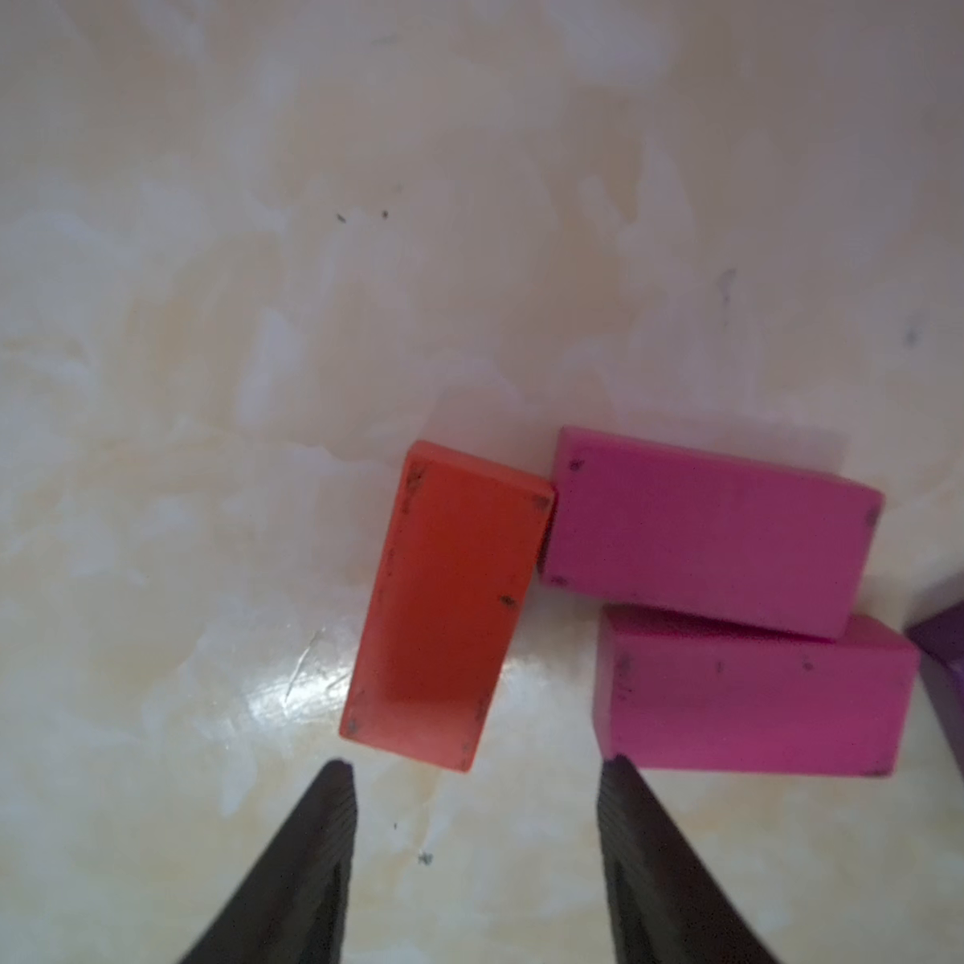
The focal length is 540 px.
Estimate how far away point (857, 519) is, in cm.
10.1
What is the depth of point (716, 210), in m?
0.10
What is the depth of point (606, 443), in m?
0.10
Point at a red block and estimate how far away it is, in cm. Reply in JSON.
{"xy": [447, 609], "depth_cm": 10.5}
